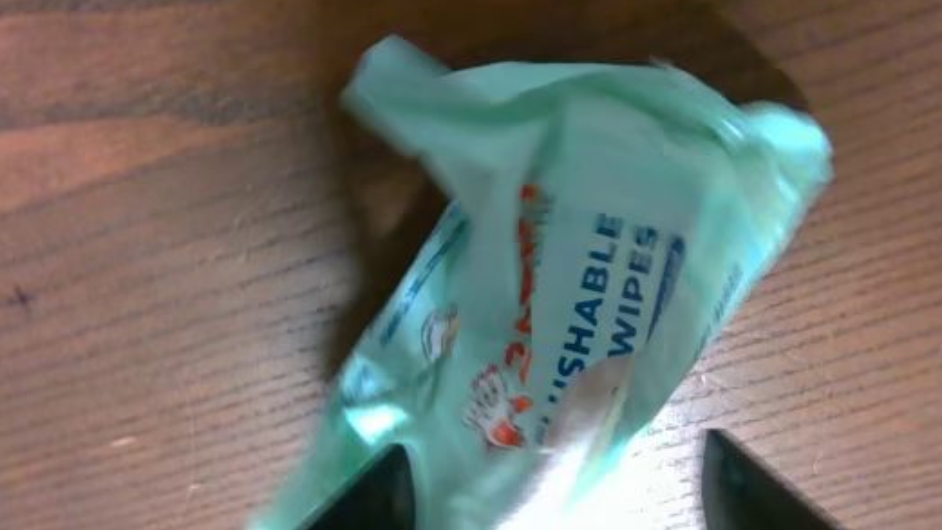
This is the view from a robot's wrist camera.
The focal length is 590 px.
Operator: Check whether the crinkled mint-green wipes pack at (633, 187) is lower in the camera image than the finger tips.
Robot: no
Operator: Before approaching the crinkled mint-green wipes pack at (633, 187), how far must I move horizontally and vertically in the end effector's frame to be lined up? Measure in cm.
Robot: right by 1.3 cm, then up by 4.7 cm
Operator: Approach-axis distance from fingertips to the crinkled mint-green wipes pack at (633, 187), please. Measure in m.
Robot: 0.011 m
